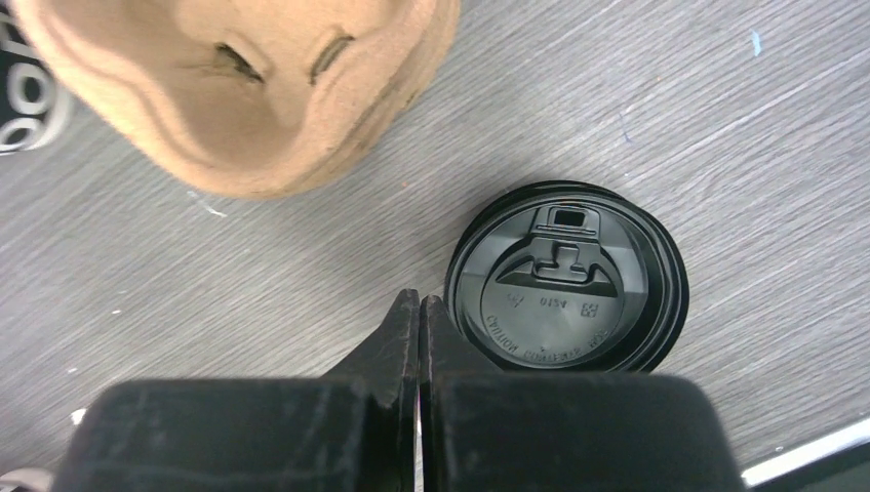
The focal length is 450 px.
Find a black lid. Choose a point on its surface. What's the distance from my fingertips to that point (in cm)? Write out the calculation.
Where the fingertips would meet: at (420, 305), depth ≈ 14.9 cm
Black lid: at (566, 289), depth ≈ 18.6 cm
Forward = object depth − fingertip depth = 18.6 − 14.9 = 3.7 cm
Right of the fingertips ≈ 6.0 cm
Down from the fingertips ≈ -0.2 cm
Distance = √(forward² + right² + down²) = √(3.7² + 6.0² + (-0.2)²) = 7.1 cm
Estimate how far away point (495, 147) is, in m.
0.19
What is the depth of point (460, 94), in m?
0.19
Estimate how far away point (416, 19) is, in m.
0.11
